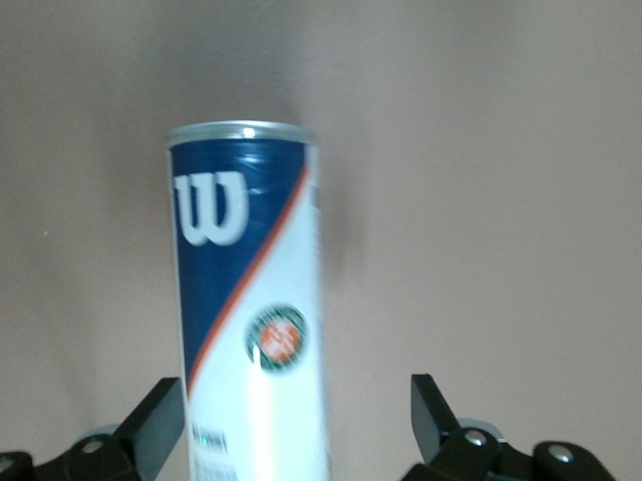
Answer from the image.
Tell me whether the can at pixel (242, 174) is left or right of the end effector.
left

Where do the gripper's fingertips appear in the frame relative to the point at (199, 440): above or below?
above

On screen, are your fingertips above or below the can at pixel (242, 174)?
below

